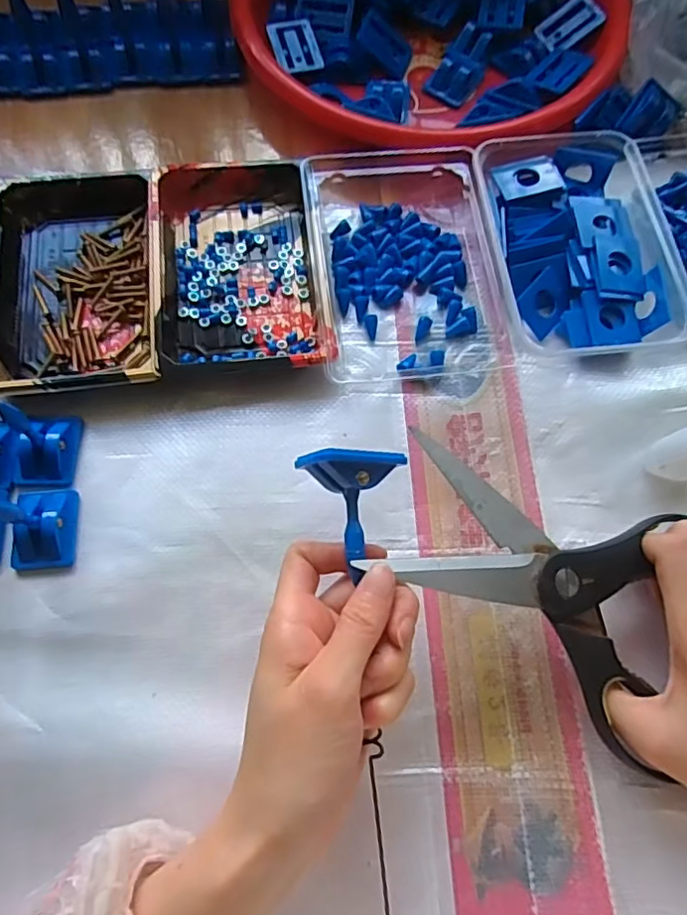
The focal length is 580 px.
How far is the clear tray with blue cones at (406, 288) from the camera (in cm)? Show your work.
Endpoints: (400, 154), (400, 393)
Actual size ≈ 15.9 cm
Apparent size = 393 − 154 = 239 px
Depth = focal length × actual size / apparent size = 580 × 15.9 / 239 = 38.6 cm
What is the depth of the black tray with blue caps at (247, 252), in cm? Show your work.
Endpoints: (246, 163), (246, 362)
Actual size ≈ 13.2 cm
Apparent size = 362 − 163 = 199 px
Depth = focal length × actual size / apparent size = 580 × 13.2 / 199 = 38.5 cm
